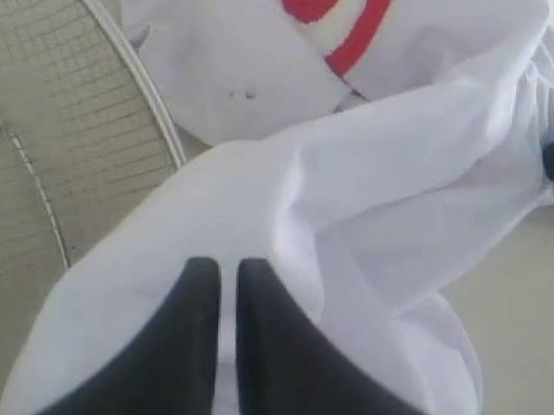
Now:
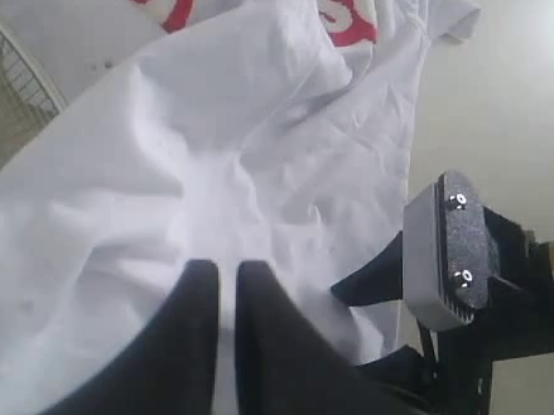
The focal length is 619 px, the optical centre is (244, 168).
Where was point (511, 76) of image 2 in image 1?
out of view
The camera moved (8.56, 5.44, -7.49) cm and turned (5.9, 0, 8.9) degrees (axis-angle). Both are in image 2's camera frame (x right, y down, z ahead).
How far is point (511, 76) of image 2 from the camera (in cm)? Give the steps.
Same point in image 1: out of view, so can't triangulate
Depth by eye: about 58.2 cm
